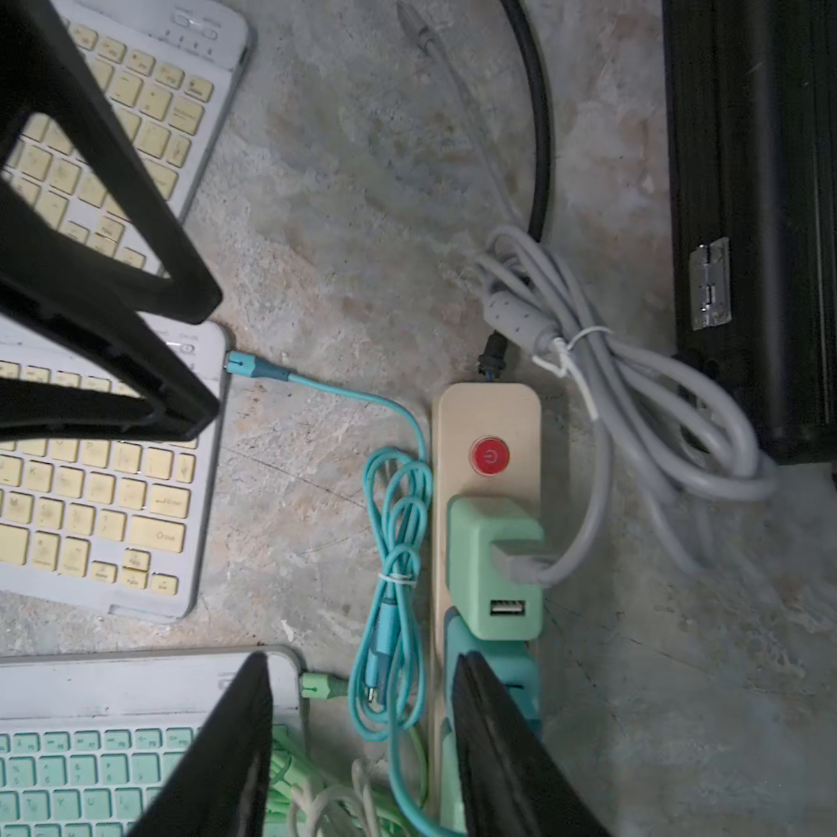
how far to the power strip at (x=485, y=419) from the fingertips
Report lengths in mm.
Approximately 141 millimeters
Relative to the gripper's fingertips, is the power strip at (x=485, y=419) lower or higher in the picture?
Higher
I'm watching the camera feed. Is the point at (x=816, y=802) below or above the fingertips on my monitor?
Below
